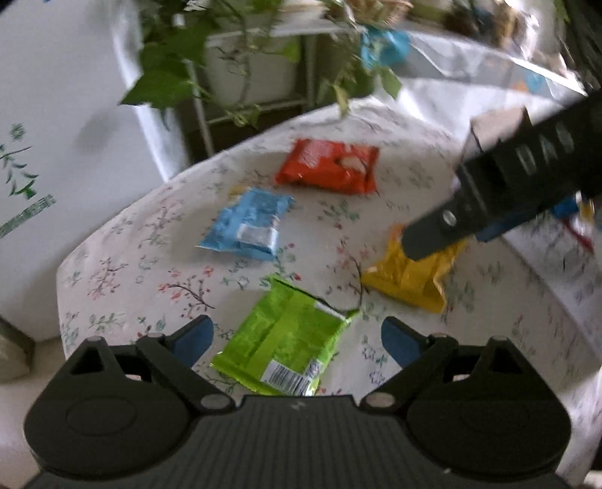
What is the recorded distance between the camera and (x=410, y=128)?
368 mm

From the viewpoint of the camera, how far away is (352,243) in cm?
23.4

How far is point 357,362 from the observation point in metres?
0.172

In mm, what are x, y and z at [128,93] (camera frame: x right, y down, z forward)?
(-150, -141, 185)

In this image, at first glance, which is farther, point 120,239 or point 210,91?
point 210,91

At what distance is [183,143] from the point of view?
1.644 ft

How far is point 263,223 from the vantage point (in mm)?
235

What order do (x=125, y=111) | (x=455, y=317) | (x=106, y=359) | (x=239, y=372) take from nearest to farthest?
(x=106, y=359), (x=239, y=372), (x=455, y=317), (x=125, y=111)

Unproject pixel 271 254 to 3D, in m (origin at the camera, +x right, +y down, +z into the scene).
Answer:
(-0.020, 0.002, 0.223)

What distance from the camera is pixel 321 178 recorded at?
0.266 metres

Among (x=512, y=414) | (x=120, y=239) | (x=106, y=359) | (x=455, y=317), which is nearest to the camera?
(x=512, y=414)

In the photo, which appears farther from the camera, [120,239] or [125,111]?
[120,239]

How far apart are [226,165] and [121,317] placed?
22.0 centimetres

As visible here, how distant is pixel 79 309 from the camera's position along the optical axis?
0.209 meters

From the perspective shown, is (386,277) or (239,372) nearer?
(239,372)

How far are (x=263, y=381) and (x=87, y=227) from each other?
0.318 meters

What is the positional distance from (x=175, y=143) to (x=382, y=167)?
33.9 centimetres

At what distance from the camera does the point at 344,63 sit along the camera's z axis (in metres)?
0.330

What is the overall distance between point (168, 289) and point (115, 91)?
0.206 m

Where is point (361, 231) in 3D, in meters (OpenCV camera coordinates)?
(0.057, -0.019, 0.243)

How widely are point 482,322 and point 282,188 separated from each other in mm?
228

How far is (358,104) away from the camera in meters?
0.435

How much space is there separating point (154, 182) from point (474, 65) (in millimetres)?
660
